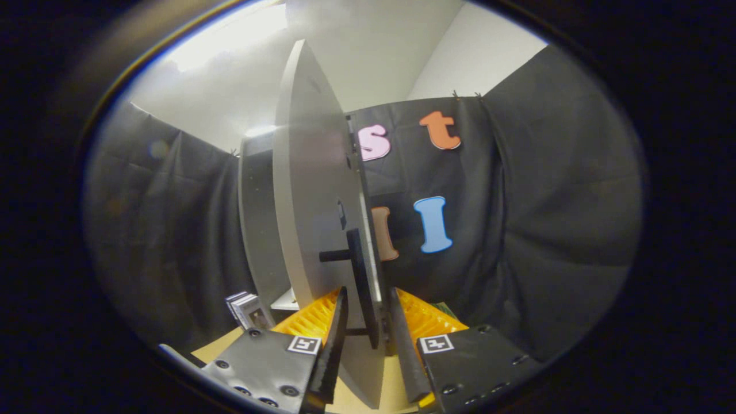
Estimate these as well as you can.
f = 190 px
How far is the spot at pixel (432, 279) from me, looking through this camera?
90.1 centimetres

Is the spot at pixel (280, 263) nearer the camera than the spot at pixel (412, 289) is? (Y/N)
Y

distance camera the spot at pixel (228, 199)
95.0 centimetres

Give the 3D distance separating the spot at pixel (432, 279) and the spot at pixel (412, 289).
12.8 centimetres

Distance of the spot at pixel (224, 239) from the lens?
86.9 centimetres

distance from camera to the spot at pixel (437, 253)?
89.2 centimetres

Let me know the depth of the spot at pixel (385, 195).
93.8 centimetres

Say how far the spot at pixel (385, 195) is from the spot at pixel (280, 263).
60.6 centimetres

